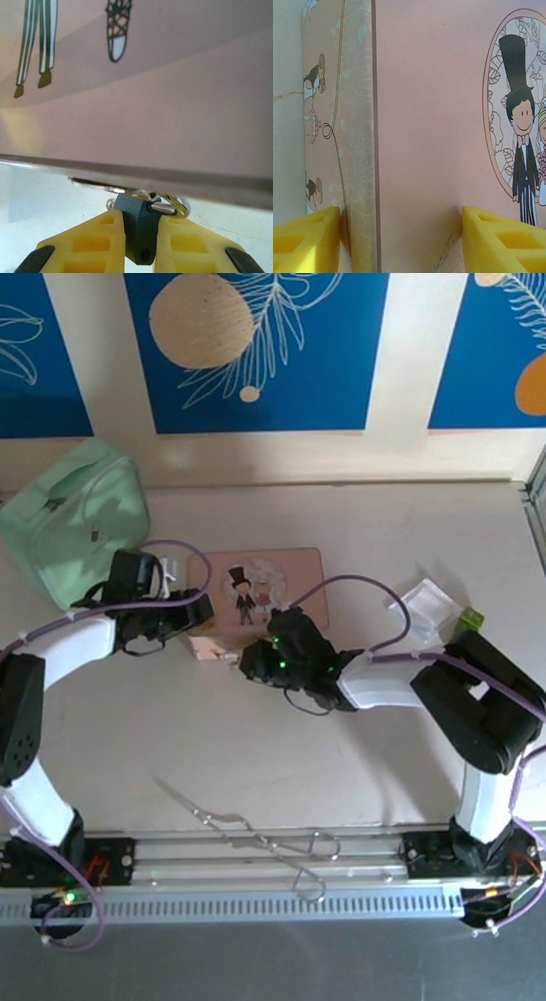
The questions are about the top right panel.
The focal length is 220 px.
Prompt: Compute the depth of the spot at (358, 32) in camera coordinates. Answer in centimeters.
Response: 8.1 centimeters.

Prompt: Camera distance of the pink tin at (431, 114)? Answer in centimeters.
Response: 9.4 centimeters.

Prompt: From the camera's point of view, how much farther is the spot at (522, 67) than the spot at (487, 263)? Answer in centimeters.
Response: 7.3 centimeters.

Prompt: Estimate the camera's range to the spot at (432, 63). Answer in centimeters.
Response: 9.6 centimeters.

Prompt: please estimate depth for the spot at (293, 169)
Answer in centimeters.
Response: 12.9 centimeters.

